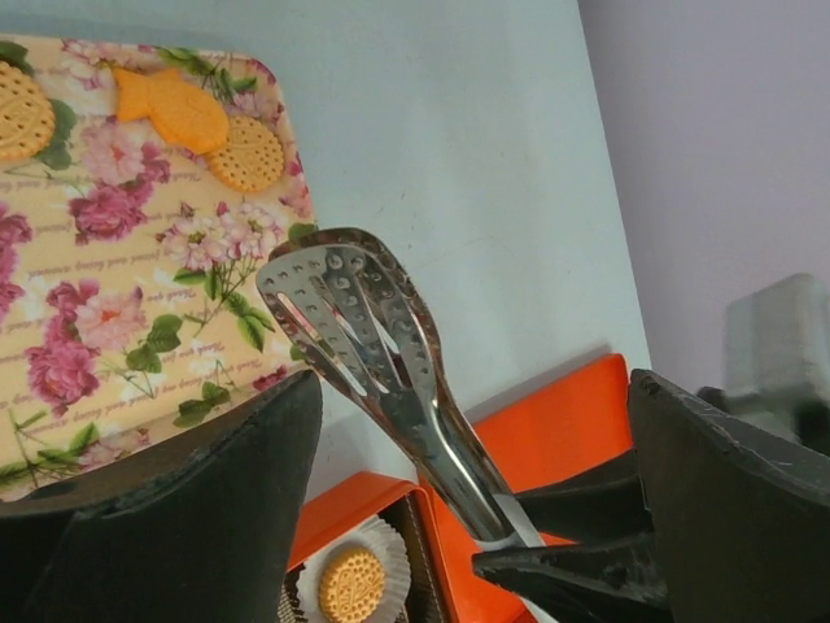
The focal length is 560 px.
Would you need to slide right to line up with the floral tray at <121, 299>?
no
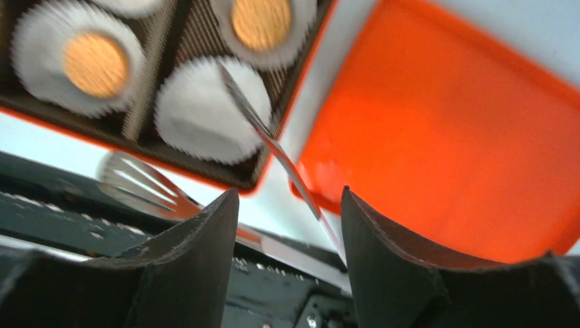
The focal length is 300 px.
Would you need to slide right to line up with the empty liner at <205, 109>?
no
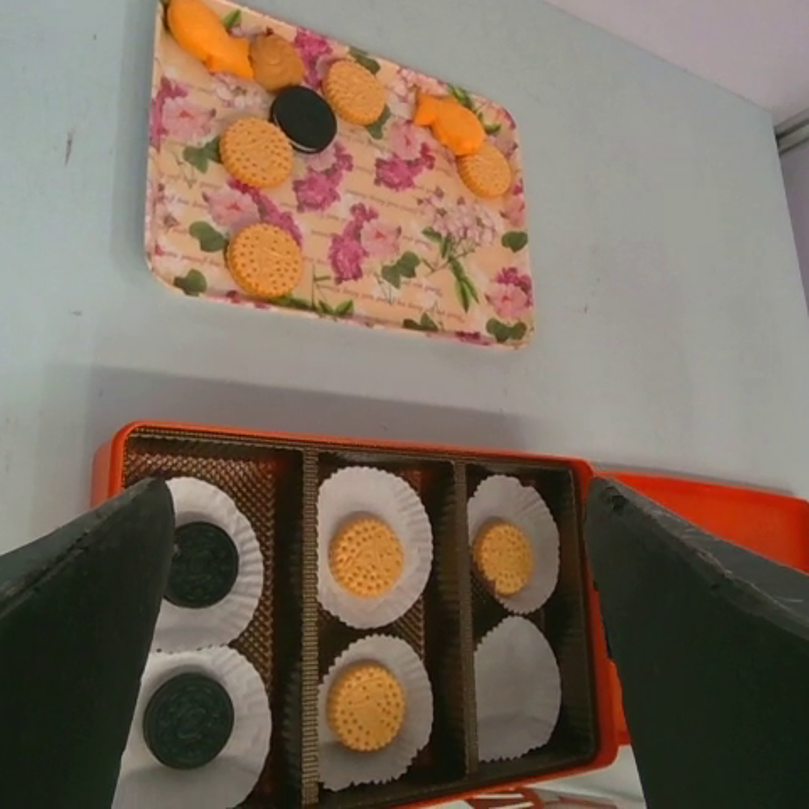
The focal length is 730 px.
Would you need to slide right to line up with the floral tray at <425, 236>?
yes
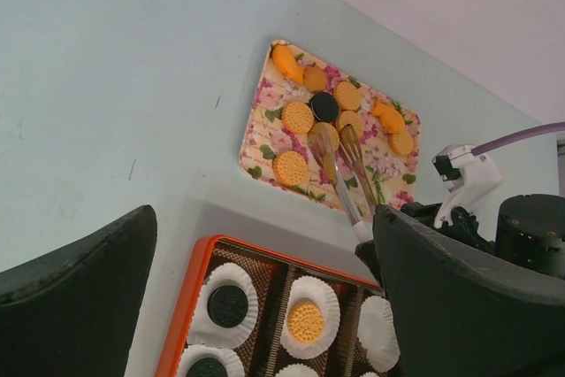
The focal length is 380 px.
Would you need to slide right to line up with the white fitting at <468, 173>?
yes
